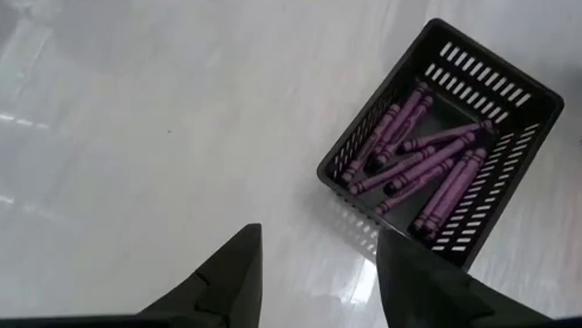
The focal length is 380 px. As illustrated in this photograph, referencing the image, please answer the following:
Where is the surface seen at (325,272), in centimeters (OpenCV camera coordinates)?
(2.6, 8.1, 28.4)

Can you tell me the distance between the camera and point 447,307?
0.217 ft

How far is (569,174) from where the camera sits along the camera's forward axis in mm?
323

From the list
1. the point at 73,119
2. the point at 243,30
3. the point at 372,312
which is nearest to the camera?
the point at 372,312

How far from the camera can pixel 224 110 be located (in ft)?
1.048

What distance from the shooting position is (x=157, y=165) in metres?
0.301

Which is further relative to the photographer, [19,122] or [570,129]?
[570,129]

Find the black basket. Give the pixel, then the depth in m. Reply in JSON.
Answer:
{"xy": [441, 143], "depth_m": 0.320}

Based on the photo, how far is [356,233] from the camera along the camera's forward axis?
0.967 ft

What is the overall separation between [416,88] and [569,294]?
199 mm

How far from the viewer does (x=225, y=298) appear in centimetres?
6.5

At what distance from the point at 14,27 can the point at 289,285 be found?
32.0 cm

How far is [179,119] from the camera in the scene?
0.314 meters

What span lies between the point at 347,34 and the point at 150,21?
175mm

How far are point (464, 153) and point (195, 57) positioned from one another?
0.783 ft

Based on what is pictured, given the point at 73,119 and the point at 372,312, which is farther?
the point at 73,119

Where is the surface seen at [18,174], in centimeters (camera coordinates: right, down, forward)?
(-21.1, 0.8, 29.0)

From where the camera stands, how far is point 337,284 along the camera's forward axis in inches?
11.09
